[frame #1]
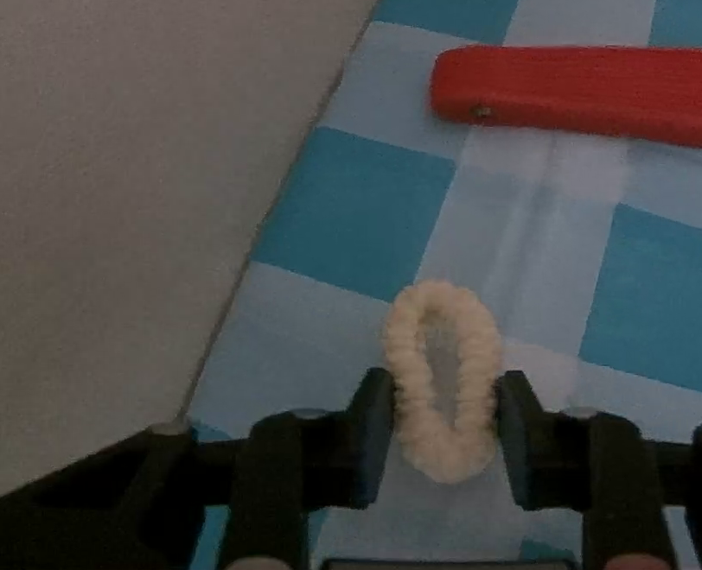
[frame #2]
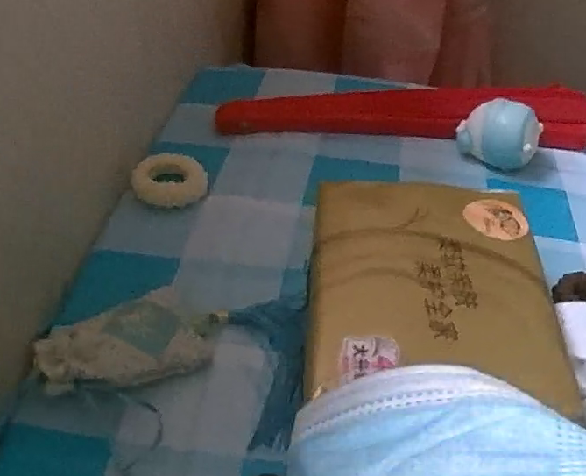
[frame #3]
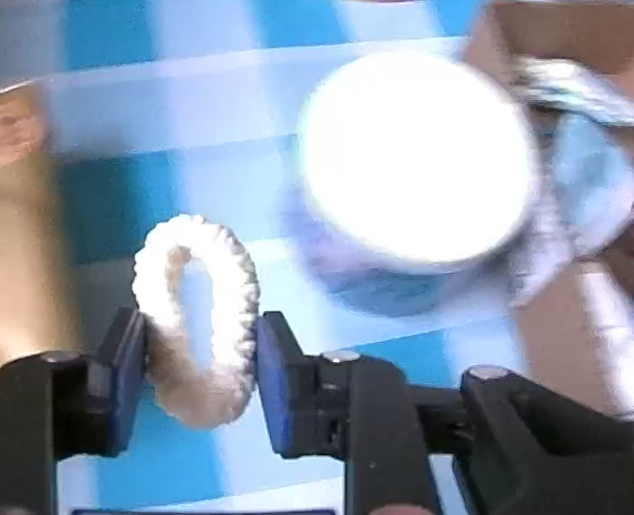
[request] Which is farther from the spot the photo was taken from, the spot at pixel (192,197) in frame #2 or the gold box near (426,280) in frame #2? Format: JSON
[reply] {"estimate": "spot at pixel (192,197) in frame #2"}
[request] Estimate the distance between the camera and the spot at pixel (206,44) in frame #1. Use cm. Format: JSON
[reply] {"estimate_cm": 15.3}
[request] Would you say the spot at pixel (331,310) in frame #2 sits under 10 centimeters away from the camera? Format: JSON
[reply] {"estimate": false}
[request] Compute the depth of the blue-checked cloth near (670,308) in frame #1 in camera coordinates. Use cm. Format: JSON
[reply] {"estimate_cm": 18.1}
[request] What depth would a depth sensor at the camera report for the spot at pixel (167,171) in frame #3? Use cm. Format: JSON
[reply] {"estimate_cm": 31.6}
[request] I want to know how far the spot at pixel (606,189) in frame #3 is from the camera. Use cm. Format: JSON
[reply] {"estimate_cm": 30.9}
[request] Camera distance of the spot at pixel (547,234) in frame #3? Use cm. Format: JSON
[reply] {"estimate_cm": 26.9}
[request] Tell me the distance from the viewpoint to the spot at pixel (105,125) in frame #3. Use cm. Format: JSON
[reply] {"estimate_cm": 31.9}
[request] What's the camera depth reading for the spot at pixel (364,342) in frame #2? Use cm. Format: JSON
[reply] {"estimate_cm": 21.3}
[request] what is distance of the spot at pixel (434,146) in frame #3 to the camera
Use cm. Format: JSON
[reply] {"estimate_cm": 26.2}
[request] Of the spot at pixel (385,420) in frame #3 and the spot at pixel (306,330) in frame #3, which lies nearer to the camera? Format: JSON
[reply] {"estimate": "spot at pixel (385,420) in frame #3"}
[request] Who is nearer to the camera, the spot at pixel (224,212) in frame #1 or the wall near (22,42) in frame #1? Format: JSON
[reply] {"estimate": "wall near (22,42) in frame #1"}
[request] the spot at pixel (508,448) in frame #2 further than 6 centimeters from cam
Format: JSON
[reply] {"estimate": true}
